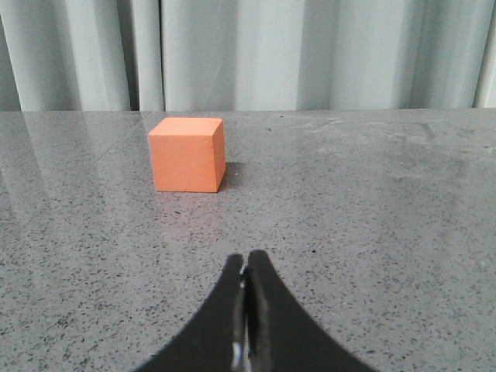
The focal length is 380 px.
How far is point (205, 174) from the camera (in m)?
0.365
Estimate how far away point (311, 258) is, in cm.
27.3
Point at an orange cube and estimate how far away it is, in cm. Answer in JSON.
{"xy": [187, 145], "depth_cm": 35.4}
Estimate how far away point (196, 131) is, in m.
0.359
